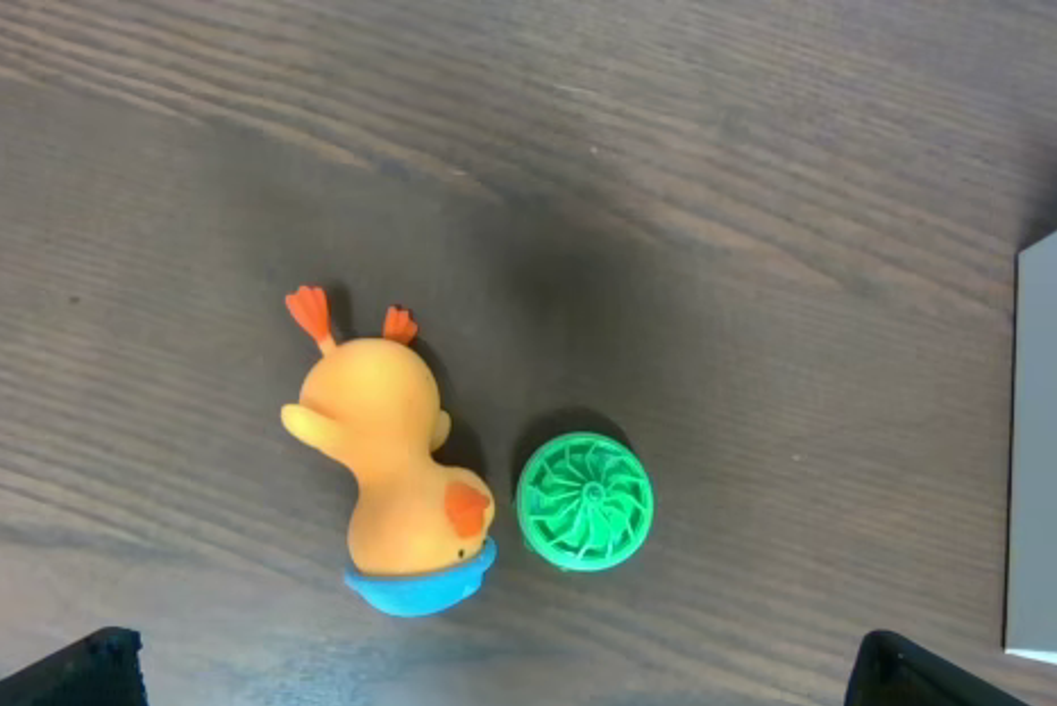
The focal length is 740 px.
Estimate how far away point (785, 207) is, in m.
0.34
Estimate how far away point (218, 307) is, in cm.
30.8
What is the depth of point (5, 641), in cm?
26.9
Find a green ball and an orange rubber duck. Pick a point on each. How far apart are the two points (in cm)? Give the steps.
Green ball: at (584, 489), depth ≈ 27.0 cm
Orange rubber duck: at (368, 416), depth ≈ 25.6 cm
Offset across the image ≈ 8.1 cm
Depth offset = 27.0 - 25.6 = 1.4 cm
Straight-line distance = √(offset across the image² + depth offset²) = √(8.1² + 1.4²) = 8.2 cm
